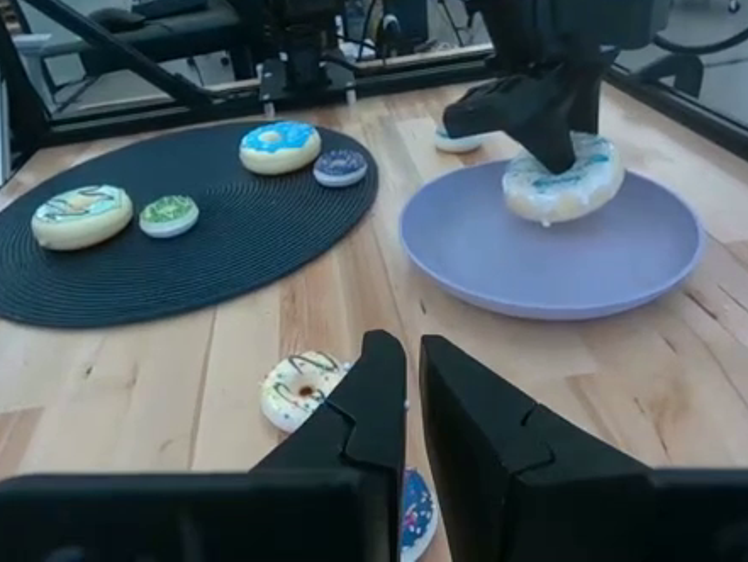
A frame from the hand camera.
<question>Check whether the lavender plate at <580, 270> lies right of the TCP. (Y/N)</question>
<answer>Y</answer>
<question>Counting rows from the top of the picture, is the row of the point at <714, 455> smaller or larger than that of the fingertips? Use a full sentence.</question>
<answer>The row number is larger for the point at <714, 455>.</answer>
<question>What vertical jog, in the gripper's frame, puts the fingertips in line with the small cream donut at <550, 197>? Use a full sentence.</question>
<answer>The TCP, moving up or down in gripper coordinates to center on the small cream donut at <550, 197>, needs to go 3.5 cm down.</answer>
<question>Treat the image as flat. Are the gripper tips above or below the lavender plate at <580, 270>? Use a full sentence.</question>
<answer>In the image, the gripper tips are below the lavender plate at <580, 270>.</answer>
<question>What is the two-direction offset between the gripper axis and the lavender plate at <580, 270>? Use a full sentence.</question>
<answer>The in-plane displacement from the gripper axis to the lavender plate at <580, 270> amounts to 13.4 cm right and 7.5 cm down.</answer>
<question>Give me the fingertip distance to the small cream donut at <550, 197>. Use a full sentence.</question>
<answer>The gap from the gripper tips to the small cream donut at <550, 197> is around 29.9 cm.</answer>
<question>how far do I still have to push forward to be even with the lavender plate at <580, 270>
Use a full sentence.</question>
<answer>The remaining forward travel before the fingers are even with the lavender plate at <580, 270> is 23.8 cm.</answer>
